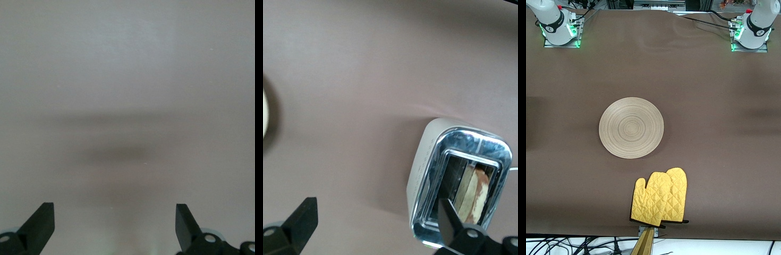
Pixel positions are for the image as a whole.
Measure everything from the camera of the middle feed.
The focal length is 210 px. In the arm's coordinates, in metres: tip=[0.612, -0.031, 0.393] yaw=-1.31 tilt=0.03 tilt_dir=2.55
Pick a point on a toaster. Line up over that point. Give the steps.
Toaster: at (434, 160)
Spot straight below the gripper: (390, 131)
Gap right in the picture ≈ 0.085 m
Gap up in the picture ≈ -0.029 m
Picture right, in the arm's axes = (cos(yaw), sin(yaw)) = (cos(-1.31), sin(-1.31)) = (0.258, -0.966)
Picture up, in the arm's axes = (-sin(yaw), cos(yaw)) = (0.966, 0.258)
Move = gap right * picture right + gap up * picture up = 0.085 * (0.258, -0.966) + (-0.029) * (0.966, 0.258) = (-0.006, -0.090) m
Goal = tip + move = (0.612, -0.031) + (-0.006, -0.090) = (0.606, -0.121) m
Distance to move = sqrt((-0.006)^2 + (-0.090)^2) = 0.090 m
Lined up before the move (within 0.02 m)? 0.090 >= 0.02, so no
